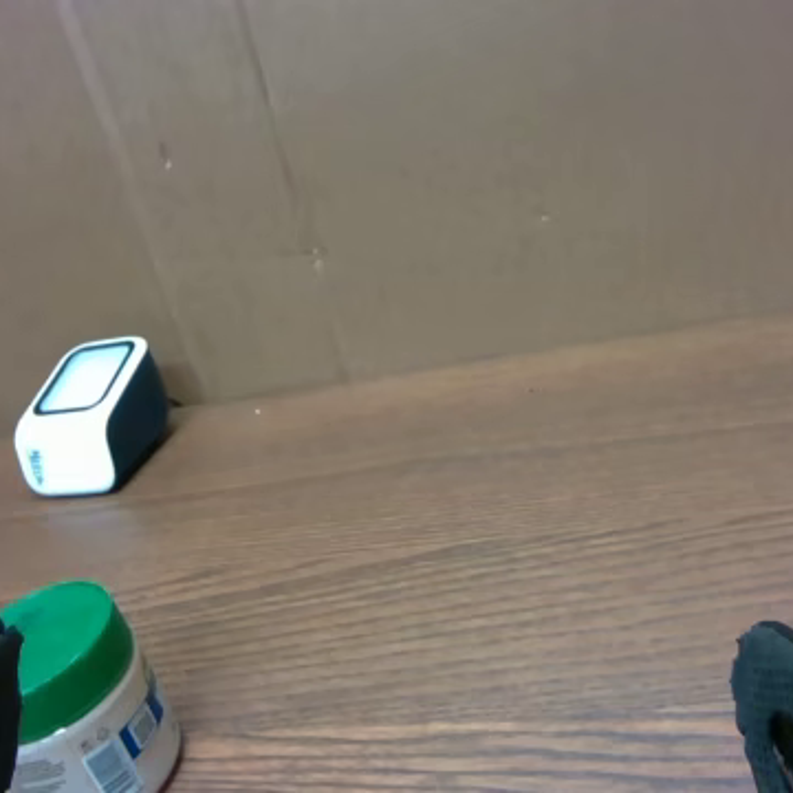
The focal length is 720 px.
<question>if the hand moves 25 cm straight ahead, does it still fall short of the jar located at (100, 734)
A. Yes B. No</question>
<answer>B. No</answer>
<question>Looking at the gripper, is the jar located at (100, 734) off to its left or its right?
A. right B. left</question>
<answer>B. left</answer>
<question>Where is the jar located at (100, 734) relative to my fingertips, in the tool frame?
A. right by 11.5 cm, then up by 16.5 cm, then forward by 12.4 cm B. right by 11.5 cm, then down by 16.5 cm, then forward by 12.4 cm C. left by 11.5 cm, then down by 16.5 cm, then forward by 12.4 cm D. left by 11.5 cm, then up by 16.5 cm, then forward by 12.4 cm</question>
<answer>C. left by 11.5 cm, then down by 16.5 cm, then forward by 12.4 cm</answer>
